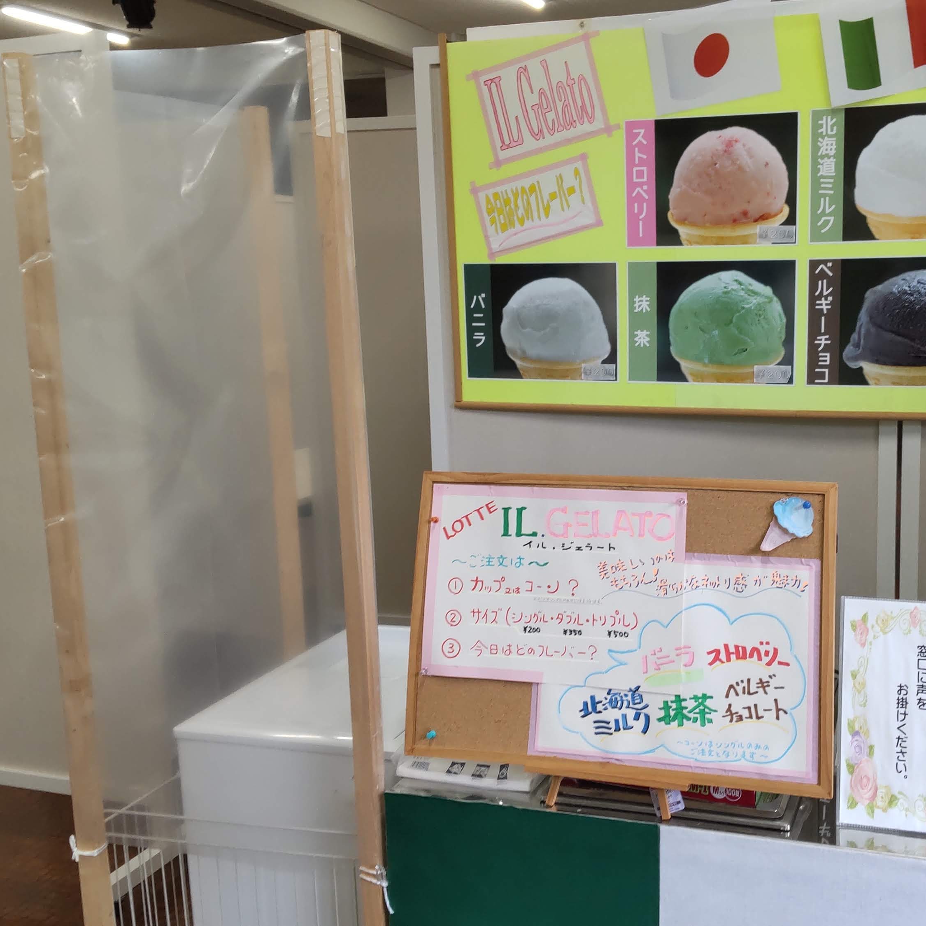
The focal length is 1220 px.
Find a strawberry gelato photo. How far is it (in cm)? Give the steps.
Pixel: (724, 177)
Opposite edges: (657, 229), (797, 137)
Size in pixels = √((797 - 657)² + (229 - 137)²) = 168 px
True size ≈ 28.3 cm
Depth = focal length × true size / size in pixels = 1220 × 28.3 / 168 = 205.5 cm
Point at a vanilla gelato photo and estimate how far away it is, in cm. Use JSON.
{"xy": [922, 170], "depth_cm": 197.7}
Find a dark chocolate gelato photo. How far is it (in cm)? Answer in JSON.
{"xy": [912, 322], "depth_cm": 200.5}
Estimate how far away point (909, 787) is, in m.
1.372
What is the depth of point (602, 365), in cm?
219.0
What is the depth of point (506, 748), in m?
1.467
